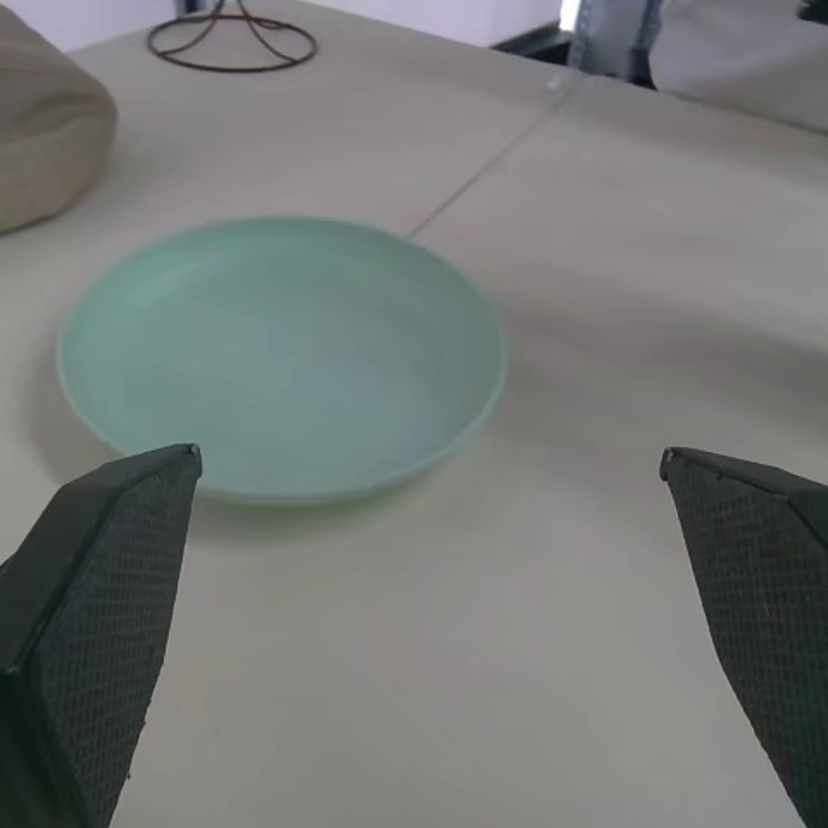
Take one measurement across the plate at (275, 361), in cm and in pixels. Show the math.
Actual size: about 20.6 cm
Edge pixels: (56, 361), (506, 361)
Size in the image = 506 - 56 = 450 px
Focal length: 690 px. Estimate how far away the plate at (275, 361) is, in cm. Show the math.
Depth = focal length * actual size / size in the image = 690 * 20.6 / 450 = 31.6 cm
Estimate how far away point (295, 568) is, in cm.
26.2
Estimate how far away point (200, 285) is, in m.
0.383
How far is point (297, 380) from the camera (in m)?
0.334
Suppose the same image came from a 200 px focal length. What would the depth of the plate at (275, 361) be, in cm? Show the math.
Depth = focal length * actual size / size in the image = 200 * 20.6 / 450 = 9.2 cm
